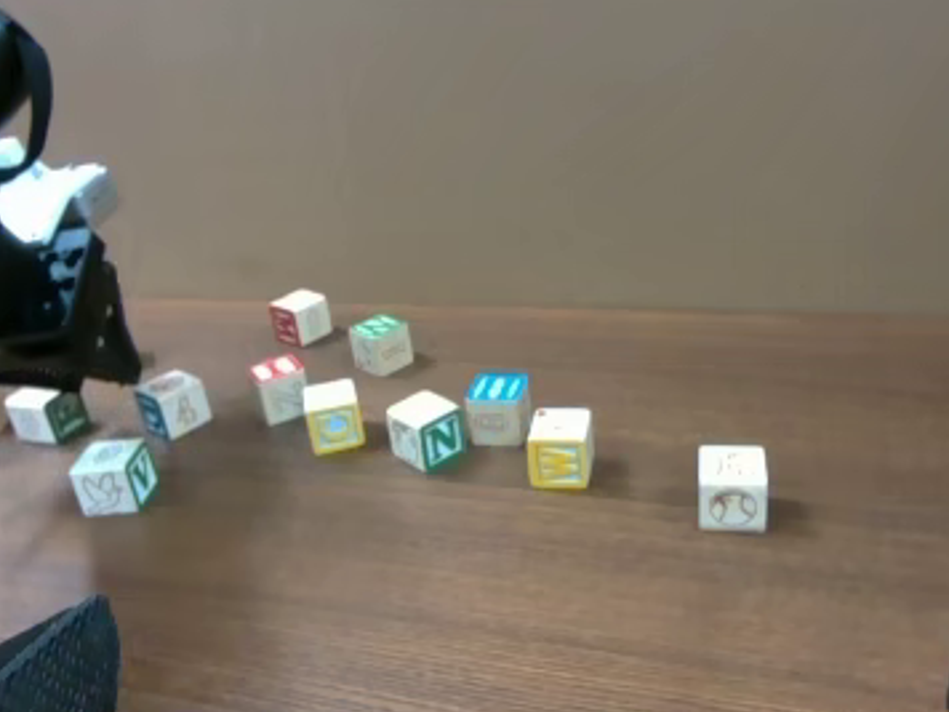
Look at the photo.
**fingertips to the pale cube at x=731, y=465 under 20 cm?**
no

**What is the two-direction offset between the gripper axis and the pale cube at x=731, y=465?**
right by 8.8 cm, then down by 14.9 cm

